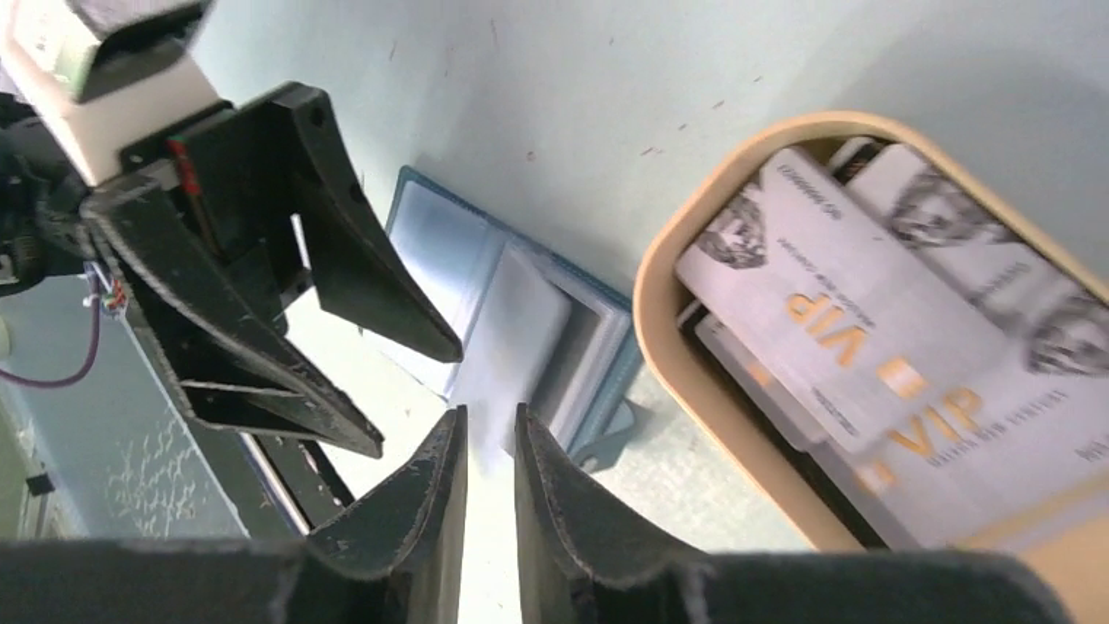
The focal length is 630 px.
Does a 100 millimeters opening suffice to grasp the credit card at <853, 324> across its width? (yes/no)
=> Yes.
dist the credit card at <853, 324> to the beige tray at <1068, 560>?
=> 92 millimeters.
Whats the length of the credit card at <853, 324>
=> 84 millimeters.
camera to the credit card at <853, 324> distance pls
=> 192 millimeters.
